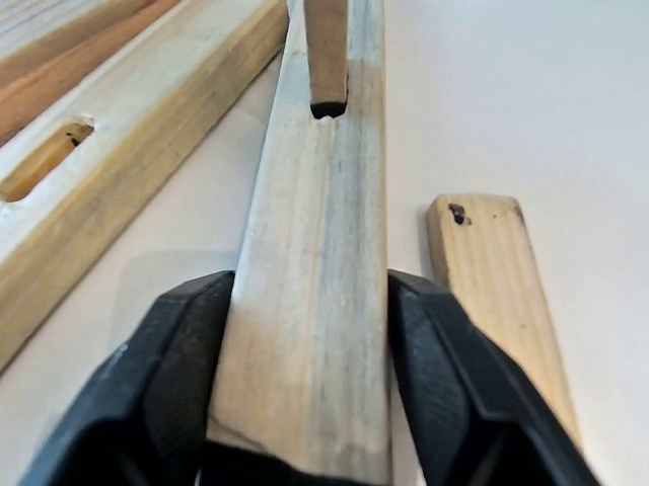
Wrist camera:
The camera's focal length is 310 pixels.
Q: Please report the distance between the lens and the slotted leg seen at (319, 253). I need it in cm. Digits only.
A: 8.7
Q: Along the optical axis, what's the offset from point (351, 456) to point (209, 223)? I need it in cm. Digits only.
A: 4.5
Q: Guess how far point (599, 467) is from the lens. I need it in cm. Digits only.
A: 7.8
Q: Distance of the slotted leg seen at (319, 253) relative to point (599, 467)? I need it in cm. Digits only.
A: 9.2
Q: 5.4 cm: is point (291, 85) farther than that from the camera? (Y/N)
A: Y
